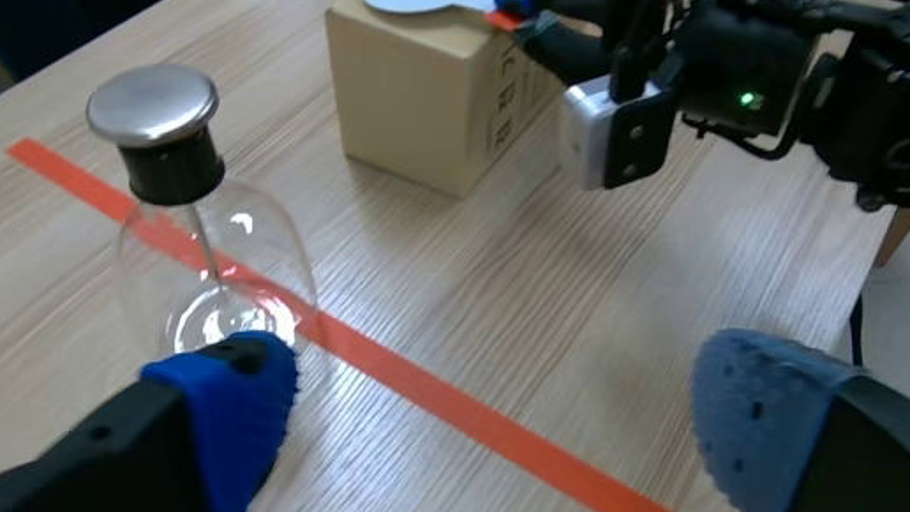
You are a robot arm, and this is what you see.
- need distance the thin orange-red strip at pixel (535, 454) to the box at pixel (438, 89)
[cm]
= 21.0
- Quick one: depth of the flask at pixel (210, 255) (cm)?
= 30.8
- From the camera, how far is the box at pixel (438, 89) (cm)?
= 39.3
- Test: the box at pixel (438, 89) width greater than 6.7 cm? (yes/no)
= Yes
- camera to the thin orange-red strip at pixel (535, 454) distance pls
[cm]
= 34.1
